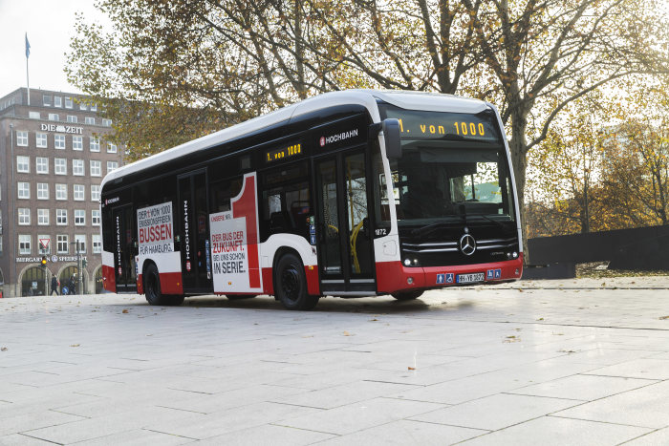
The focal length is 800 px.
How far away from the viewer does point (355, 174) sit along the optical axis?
39.7 feet

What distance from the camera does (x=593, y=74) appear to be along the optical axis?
25766mm

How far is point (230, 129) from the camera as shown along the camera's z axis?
608 inches

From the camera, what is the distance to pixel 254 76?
24.7m

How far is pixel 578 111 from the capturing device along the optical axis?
29.1 meters

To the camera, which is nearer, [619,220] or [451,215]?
[451,215]

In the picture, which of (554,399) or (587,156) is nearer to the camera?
(554,399)

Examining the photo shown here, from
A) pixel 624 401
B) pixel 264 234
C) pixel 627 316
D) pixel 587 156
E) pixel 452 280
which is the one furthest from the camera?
pixel 587 156

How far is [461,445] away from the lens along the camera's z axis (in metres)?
3.76

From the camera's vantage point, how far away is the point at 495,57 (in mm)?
21594

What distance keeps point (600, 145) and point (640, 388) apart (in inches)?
982

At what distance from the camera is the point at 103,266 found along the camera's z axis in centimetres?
2062

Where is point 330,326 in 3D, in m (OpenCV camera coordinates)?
(-0.06, 1.37, 10.56)

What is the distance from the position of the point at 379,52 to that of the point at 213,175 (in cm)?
901

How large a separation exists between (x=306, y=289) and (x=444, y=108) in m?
3.73

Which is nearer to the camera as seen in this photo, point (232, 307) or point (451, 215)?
point (451, 215)

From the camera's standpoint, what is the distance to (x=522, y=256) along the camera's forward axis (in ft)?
41.7

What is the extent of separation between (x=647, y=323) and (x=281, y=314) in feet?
20.1

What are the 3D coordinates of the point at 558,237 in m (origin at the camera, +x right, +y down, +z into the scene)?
(8.03, 0.51, 28.56)

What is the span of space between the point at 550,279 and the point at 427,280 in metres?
11.7

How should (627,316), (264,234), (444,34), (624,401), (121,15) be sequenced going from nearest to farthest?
1. (624,401)
2. (627,316)
3. (264,234)
4. (444,34)
5. (121,15)

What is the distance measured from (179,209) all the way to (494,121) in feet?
23.7

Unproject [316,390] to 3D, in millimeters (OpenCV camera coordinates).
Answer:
(-124, 1169, 5574)
